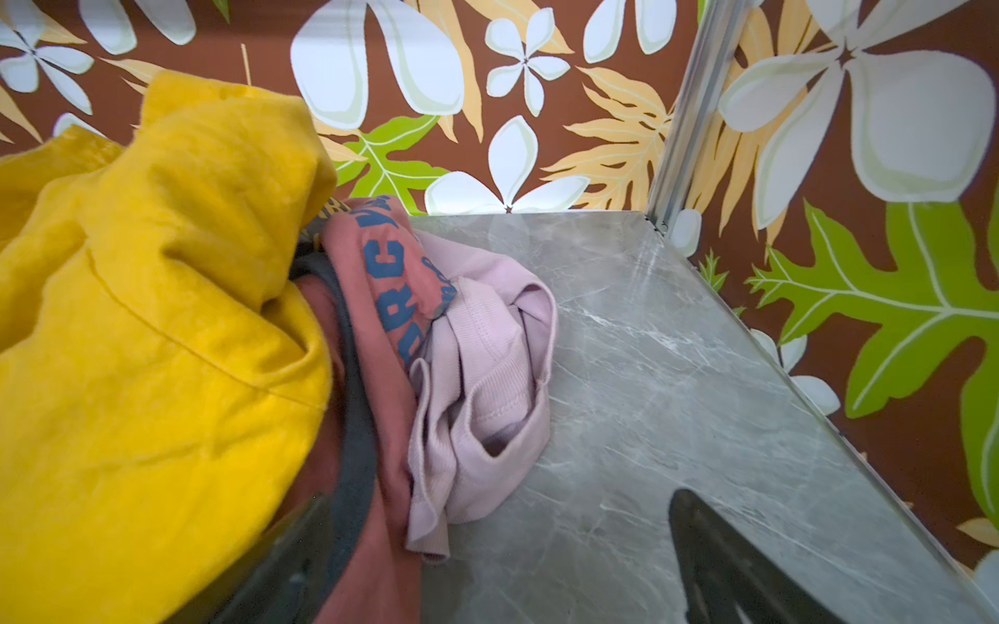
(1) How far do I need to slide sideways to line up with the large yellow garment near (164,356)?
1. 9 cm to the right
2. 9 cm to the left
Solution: 2
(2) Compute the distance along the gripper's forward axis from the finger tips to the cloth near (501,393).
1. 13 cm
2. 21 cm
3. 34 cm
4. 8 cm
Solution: 4
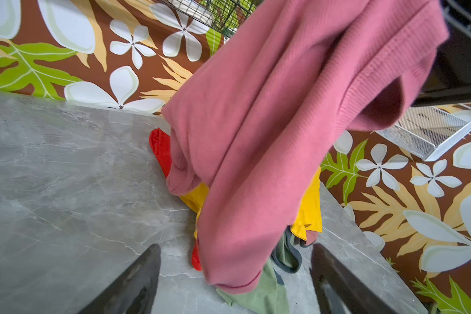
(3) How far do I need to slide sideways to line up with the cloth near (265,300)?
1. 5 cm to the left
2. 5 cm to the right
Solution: 2
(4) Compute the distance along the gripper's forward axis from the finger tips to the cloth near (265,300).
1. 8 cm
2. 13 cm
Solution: 1
